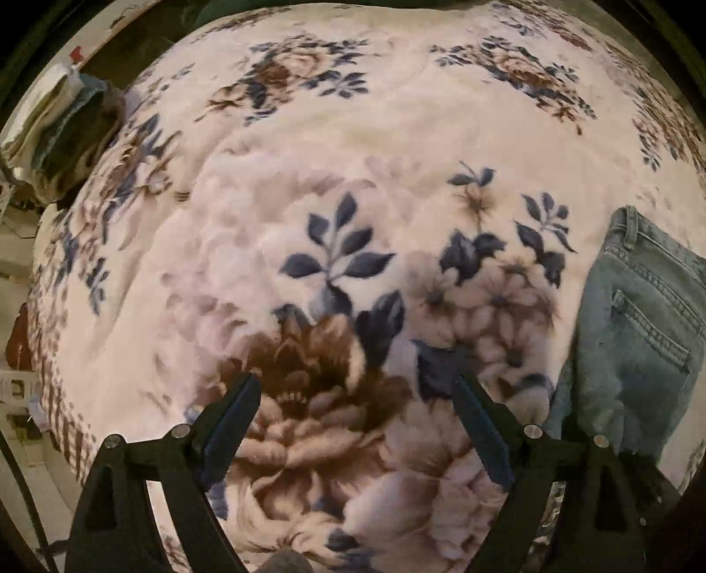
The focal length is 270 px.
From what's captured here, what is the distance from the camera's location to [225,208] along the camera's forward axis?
206 mm

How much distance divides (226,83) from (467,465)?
0.48 meters

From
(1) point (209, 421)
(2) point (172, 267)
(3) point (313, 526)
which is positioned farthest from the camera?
(2) point (172, 267)

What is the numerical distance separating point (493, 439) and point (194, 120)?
394 mm

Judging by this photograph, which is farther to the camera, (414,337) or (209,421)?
(414,337)

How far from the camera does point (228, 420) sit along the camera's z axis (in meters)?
0.07

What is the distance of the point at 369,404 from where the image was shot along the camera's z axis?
6.30 inches

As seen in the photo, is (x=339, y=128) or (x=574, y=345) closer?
(x=574, y=345)

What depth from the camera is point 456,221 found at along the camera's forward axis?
6.87 inches

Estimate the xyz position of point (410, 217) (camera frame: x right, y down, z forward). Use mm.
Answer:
(38, -54, 177)

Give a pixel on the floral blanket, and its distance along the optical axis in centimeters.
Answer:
(353, 146), 20.2 centimeters

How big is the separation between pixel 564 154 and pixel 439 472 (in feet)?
1.00

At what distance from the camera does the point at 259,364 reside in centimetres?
16.8

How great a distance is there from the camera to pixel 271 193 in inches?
8.01

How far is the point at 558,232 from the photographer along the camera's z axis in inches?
6.53

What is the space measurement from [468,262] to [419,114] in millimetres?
144

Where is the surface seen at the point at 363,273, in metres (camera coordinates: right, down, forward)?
(0.006, -0.015, 0.174)

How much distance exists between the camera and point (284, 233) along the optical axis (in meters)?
0.19
